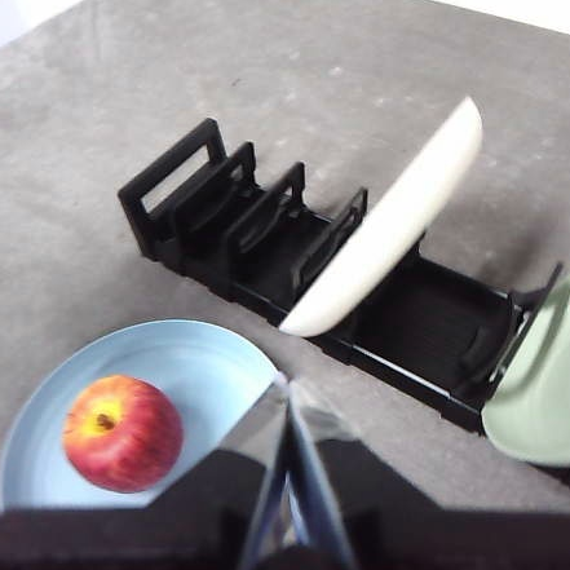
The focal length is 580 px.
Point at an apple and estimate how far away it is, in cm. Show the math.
Location: (122, 427)
Edge pixels: (67, 415), (178, 452)
Size in the image = sqrt((178 - 67)^2 + (452 - 415)^2) = 117 px
True size ≈ 7.4 cm
Distance = focal length * true size / size in the image = 580 * 7.4 / 117 = 36.7 cm
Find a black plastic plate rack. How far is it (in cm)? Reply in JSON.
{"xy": [436, 332], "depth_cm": 45.4}
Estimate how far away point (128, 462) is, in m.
0.351
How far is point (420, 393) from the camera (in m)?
0.418
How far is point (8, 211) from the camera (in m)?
0.587
